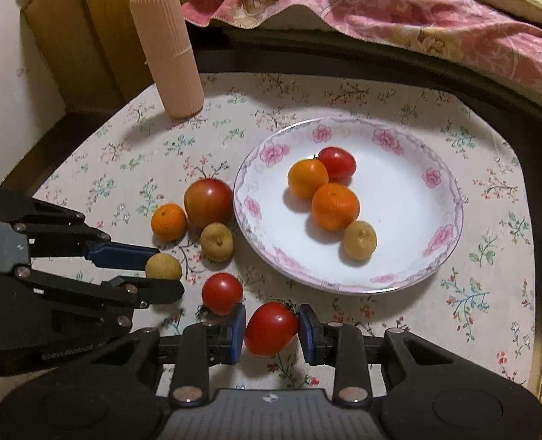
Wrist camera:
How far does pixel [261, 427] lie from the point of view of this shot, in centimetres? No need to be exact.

4cm.

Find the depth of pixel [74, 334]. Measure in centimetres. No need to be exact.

9cm.

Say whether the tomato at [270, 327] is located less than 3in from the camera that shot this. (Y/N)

N.

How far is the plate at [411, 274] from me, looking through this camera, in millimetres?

166mm.

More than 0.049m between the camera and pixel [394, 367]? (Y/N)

Y.

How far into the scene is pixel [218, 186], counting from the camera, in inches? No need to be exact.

9in.

